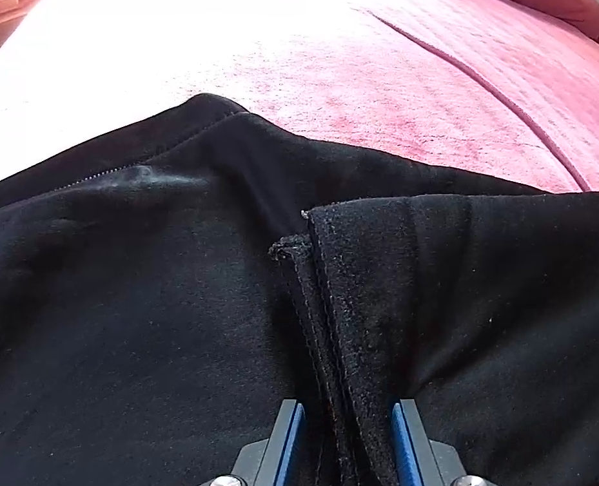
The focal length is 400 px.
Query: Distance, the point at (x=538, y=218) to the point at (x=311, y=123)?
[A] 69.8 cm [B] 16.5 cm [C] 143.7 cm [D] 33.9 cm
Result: B
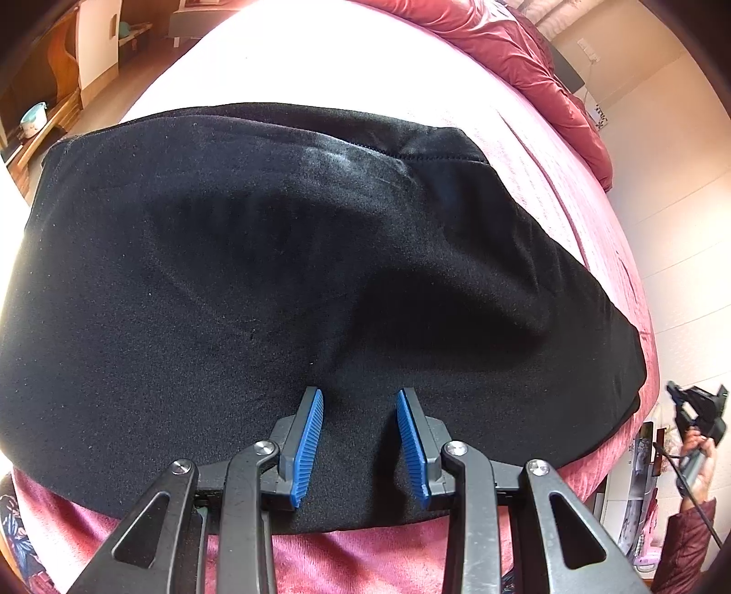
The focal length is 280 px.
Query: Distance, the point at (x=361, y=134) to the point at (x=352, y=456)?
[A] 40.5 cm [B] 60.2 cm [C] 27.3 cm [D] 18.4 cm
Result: D
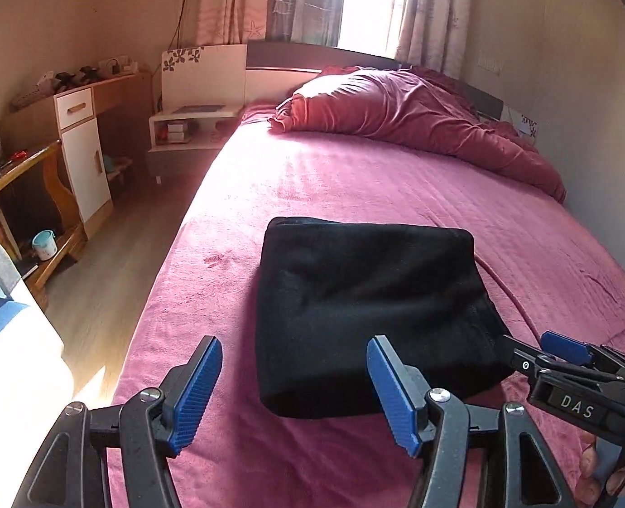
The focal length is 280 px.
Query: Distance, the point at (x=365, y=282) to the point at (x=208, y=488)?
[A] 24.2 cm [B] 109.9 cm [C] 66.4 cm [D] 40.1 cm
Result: A
